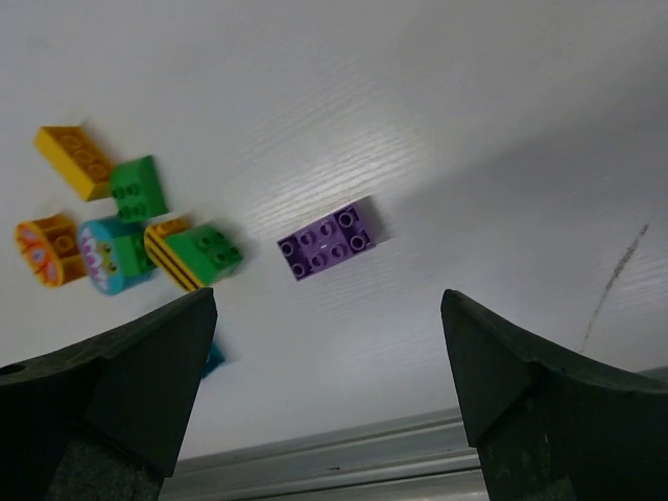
Input: Is the small purple lego seen at 330,240 on the gripper's line, within 46 millimetres?
Output: No
Input: camera to the small purple lego seen at 330,240 distance pls
Roughly is fine.
Output: 265 millimetres
